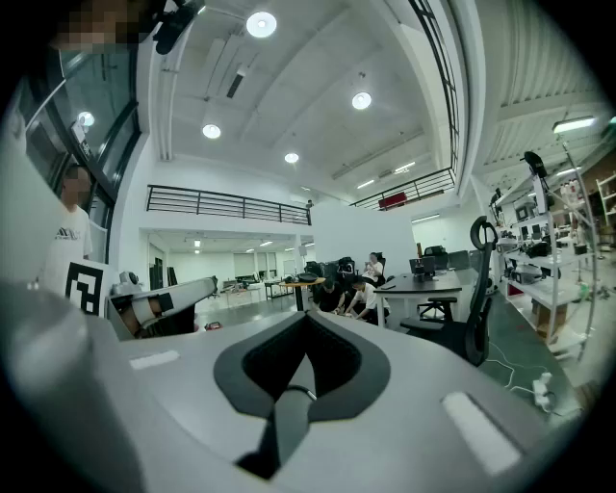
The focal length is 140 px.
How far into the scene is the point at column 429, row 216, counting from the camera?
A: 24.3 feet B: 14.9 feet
B
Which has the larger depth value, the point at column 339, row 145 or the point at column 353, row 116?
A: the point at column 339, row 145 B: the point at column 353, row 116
A
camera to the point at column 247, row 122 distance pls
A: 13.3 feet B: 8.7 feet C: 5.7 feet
A
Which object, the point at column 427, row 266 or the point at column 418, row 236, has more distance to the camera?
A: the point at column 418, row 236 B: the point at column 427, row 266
A
